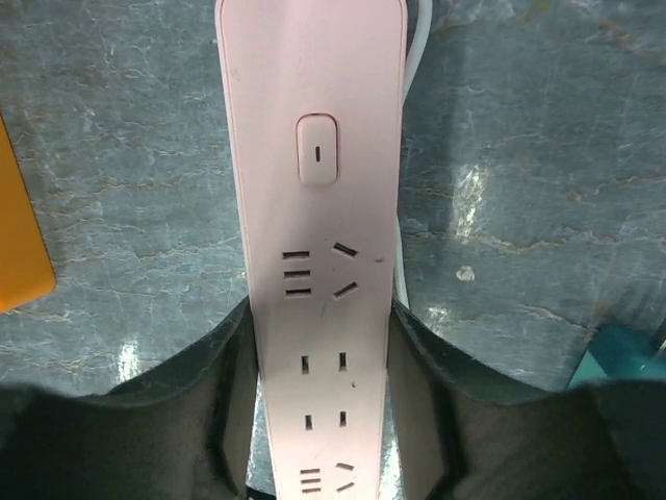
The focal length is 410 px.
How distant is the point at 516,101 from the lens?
145mm

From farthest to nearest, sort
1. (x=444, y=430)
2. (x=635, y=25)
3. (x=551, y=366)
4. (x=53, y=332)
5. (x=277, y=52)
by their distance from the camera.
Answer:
(x=53, y=332) → (x=551, y=366) → (x=635, y=25) → (x=277, y=52) → (x=444, y=430)

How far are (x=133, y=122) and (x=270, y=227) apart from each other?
0.338ft

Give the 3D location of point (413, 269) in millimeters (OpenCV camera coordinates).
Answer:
(34, 8, 170)

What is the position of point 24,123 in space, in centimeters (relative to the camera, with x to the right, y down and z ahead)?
(-13.9, -5.8, 18.2)

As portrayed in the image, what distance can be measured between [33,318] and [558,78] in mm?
267

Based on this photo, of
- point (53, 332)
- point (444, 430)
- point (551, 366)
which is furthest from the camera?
point (53, 332)

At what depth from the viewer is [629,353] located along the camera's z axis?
0.474 ft

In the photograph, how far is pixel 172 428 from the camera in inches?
2.34

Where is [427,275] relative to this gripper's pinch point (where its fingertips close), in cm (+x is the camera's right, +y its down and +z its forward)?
(4.2, -1.0, 2.1)

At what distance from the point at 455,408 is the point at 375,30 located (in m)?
0.08

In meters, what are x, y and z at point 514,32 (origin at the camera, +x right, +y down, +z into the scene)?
(0.063, -0.075, 0.139)

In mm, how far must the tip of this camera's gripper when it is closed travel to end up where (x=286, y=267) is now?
36

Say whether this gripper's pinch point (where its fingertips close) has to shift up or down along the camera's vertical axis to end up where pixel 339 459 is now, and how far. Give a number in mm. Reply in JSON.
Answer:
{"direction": "down", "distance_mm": 61}

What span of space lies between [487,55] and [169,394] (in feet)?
0.48

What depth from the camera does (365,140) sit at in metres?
0.10

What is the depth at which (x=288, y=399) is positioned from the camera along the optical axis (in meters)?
0.14

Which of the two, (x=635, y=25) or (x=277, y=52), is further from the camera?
(x=635, y=25)

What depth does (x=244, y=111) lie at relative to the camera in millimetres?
99

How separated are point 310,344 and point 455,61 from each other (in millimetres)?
111

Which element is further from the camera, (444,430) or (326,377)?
(326,377)

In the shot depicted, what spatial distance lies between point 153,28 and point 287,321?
0.422ft

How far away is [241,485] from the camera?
4.16 inches

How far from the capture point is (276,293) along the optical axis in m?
0.12

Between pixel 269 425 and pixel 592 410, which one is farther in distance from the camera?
pixel 269 425

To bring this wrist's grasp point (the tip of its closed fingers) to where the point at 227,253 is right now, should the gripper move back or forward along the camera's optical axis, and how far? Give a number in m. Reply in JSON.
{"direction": "forward", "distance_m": 0.034}

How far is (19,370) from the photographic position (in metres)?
0.23
